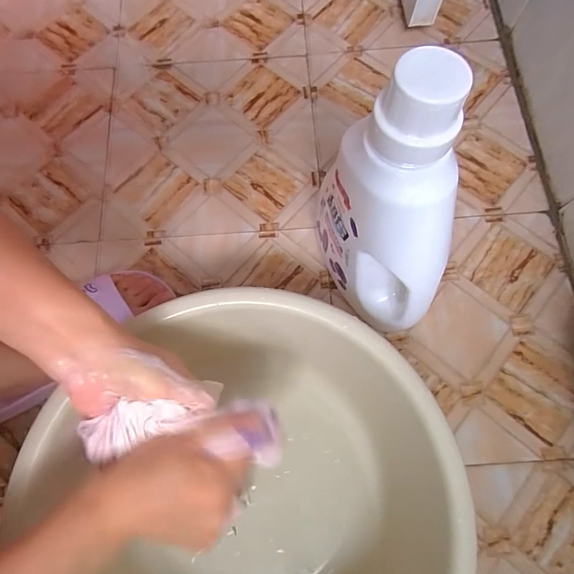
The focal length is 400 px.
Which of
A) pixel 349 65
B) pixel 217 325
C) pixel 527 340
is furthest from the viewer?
pixel 349 65

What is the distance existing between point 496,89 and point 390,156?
435mm

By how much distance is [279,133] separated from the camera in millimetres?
571

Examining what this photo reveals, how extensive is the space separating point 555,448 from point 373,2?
0.686m

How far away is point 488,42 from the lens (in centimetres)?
60.3

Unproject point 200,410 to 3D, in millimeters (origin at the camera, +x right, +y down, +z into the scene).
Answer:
(-65, 93, 299)

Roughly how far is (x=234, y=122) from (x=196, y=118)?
0.188ft

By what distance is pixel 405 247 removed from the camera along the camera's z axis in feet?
1.026

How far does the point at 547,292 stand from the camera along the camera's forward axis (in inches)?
19.16

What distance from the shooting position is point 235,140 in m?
0.566

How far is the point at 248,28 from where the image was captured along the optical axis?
0.632 metres

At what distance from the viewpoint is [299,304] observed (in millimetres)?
358

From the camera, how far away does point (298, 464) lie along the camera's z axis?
439mm

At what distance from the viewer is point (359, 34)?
0.626 metres

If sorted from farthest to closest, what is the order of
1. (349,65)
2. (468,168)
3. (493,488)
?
(349,65)
(468,168)
(493,488)

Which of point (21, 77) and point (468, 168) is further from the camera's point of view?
point (21, 77)

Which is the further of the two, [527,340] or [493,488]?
[527,340]

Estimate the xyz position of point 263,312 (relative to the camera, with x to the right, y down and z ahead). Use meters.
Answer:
(-0.021, 0.024, 0.365)

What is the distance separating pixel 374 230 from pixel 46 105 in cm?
55.9

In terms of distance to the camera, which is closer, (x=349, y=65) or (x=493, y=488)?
(x=493, y=488)

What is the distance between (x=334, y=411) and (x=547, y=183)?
1.345 ft

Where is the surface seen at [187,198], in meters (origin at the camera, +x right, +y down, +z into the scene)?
(-0.137, -0.122, 0.545)

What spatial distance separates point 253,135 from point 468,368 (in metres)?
0.423
